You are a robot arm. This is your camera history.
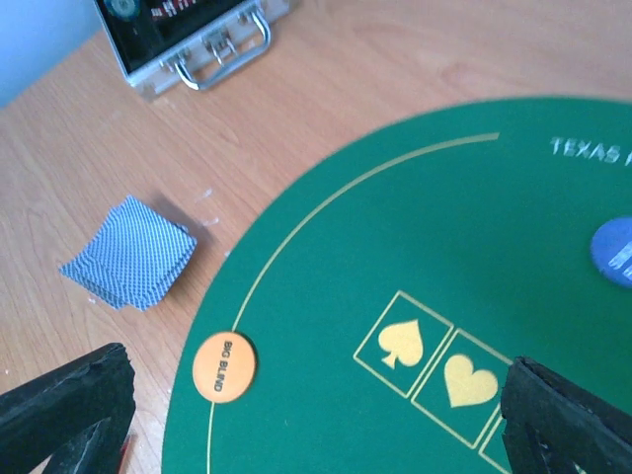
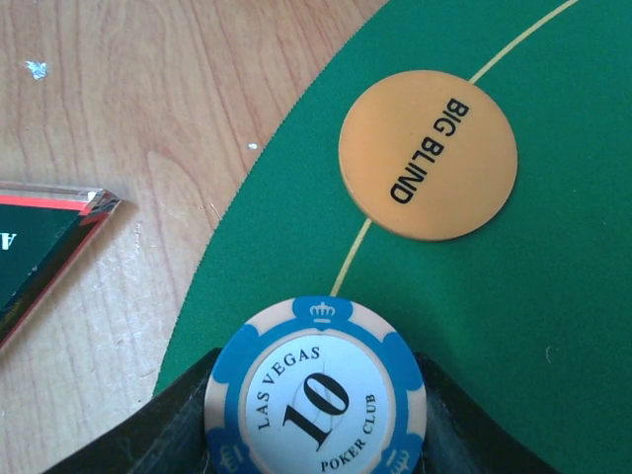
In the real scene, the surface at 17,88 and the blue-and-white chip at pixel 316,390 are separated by 12.4cm, point to point.
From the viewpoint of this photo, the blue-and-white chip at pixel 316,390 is 6.8cm away.
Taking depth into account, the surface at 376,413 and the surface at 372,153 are 6.5cm apart.
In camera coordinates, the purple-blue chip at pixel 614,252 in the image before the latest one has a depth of 24.0cm.
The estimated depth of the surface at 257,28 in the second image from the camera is 11.9cm.
